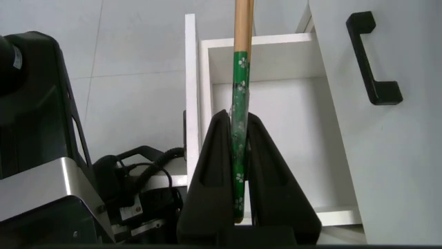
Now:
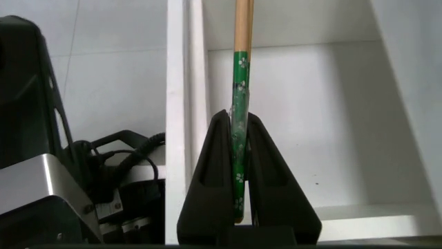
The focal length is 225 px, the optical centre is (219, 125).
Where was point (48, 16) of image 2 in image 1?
[72, 42]
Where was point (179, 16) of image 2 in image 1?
[195, 74]
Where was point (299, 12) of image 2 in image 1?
[283, 58]
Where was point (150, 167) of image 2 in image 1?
[166, 176]
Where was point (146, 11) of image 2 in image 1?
[158, 37]
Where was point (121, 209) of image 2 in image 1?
[141, 211]
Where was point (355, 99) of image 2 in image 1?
[329, 123]
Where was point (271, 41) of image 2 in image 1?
[263, 77]
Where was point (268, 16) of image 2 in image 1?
[260, 61]
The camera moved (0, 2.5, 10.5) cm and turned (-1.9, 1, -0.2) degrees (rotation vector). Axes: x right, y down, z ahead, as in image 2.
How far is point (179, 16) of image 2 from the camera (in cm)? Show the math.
Same point in image 1: (195, 74)
Lens distortion: small
With the camera's turn undone = (195, 74) rotated by (1.9, -1, 0.2) degrees = (191, 66)
Parallax in y = 66 − 16 = 50 px
Pixels from centre = 66 − 125 = -59 px
Depth = (focal length × move down − pixels from centre × move ahead) / parallax = (225 × 2.5 − (-59) × 10.5) / 50 = (562.5 − (-619.5)) / 50 = 1182 / 50 = 23.6 cm
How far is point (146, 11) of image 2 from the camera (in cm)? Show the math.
Same point in image 1: (158, 37)
Lens distortion: small
With the camera's turn undone = (158, 37) rotated by (1.9, -1, 0.2) degrees = (153, 28)
Parallax in y = 28 − 11 = 17 px
Pixels from centre = 28 − 125 = -97 px
Depth = (focal length × move down − pixels from centre × move ahead) / parallax = (225 × 2.5 − (-97) × 10.5) / 17 = (562.5 − (-1018.5)) / 17 = 1581 / 17 = 93.0 cm
